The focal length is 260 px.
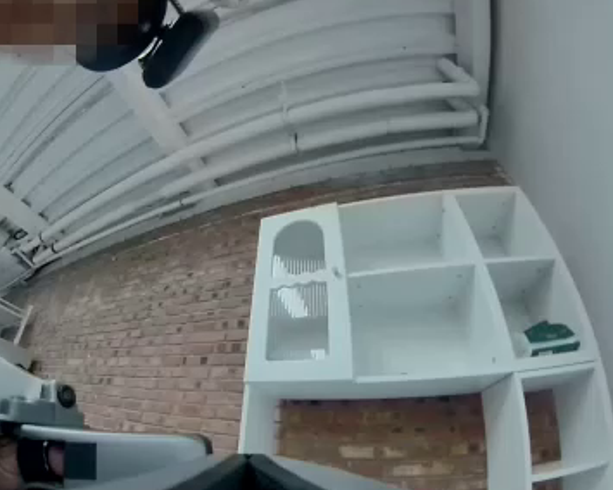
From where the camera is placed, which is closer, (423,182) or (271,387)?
(271,387)

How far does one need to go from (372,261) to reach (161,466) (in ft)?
3.71

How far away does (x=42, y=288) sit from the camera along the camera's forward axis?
6.894ft

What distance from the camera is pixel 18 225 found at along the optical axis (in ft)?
6.78

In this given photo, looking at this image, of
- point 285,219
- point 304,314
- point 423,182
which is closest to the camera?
point 304,314

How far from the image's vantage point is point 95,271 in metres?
1.89

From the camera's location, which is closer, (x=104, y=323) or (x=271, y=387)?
(x=271, y=387)

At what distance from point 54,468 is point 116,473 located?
0.04m

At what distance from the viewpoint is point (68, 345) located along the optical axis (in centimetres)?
137.3

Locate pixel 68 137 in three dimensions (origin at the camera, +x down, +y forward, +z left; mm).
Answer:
(-1090, 1719, 1931)

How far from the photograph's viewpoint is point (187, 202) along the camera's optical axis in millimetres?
1828

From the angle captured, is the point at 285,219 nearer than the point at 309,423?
No

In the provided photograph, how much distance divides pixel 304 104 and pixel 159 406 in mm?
1799

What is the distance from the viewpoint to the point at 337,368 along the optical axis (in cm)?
63.2

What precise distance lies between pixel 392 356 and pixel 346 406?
0.823 ft

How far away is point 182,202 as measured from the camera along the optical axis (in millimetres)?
1822

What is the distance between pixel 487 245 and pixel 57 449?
1383 mm

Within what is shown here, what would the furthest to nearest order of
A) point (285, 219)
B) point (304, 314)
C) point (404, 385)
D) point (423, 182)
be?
point (423, 182), point (285, 219), point (304, 314), point (404, 385)

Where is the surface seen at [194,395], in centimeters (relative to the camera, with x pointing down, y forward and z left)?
(66.9, 96.3, 49.7)

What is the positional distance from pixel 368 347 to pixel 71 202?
120.91 inches

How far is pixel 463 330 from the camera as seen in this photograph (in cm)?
86.4

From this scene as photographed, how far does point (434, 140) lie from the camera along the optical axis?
1.58 m

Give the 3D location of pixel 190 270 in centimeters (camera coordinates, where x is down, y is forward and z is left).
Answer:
(13.4, 153.5, 71.8)
